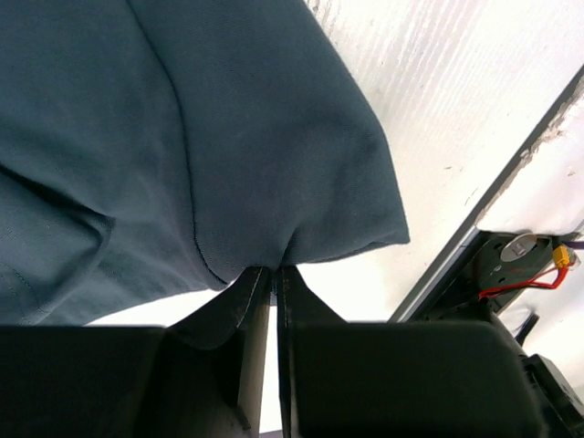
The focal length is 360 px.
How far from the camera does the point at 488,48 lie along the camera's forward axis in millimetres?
162

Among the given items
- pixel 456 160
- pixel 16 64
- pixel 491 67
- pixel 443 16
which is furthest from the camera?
pixel 456 160

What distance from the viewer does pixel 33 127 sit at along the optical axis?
13.2 centimetres

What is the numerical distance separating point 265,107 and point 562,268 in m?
0.263

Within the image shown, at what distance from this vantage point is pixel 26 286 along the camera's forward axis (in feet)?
0.569

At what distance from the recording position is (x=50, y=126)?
13.4cm

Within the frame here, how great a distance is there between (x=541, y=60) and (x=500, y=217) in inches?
4.37

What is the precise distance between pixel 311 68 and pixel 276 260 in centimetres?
7.6

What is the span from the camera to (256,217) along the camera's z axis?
0.527 ft

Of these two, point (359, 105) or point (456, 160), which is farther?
point (456, 160)

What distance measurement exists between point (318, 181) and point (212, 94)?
5.5cm

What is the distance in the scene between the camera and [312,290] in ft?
0.340

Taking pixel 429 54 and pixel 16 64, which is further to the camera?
pixel 429 54

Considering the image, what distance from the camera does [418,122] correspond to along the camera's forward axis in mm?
180

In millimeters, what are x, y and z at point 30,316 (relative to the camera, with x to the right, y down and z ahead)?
(-132, 47, 180)

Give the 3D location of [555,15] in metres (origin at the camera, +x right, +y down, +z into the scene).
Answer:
(0.120, -0.094, 0.159)

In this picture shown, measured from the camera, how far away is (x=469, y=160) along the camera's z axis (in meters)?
0.207

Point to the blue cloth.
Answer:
[274,265]
